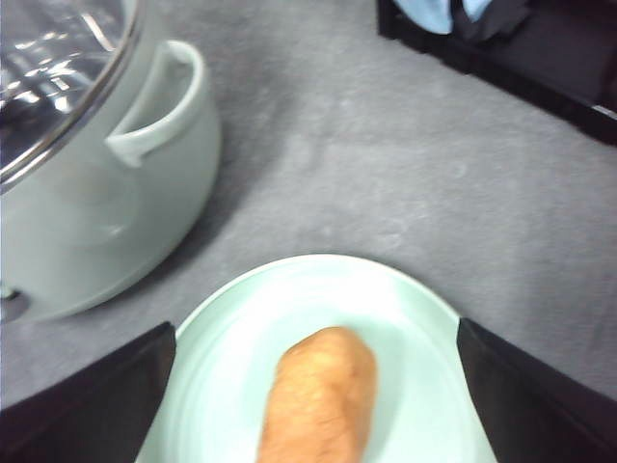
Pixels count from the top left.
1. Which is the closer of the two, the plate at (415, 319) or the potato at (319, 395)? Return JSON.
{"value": "potato"}
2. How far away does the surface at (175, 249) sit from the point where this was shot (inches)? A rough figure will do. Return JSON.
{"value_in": 13}
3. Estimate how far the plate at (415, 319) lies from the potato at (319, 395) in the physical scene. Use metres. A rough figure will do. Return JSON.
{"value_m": 0.08}
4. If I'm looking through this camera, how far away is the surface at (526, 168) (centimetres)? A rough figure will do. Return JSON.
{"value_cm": 31}
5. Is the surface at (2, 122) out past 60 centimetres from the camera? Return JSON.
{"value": false}
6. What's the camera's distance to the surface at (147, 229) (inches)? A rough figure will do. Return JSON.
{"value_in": 10}
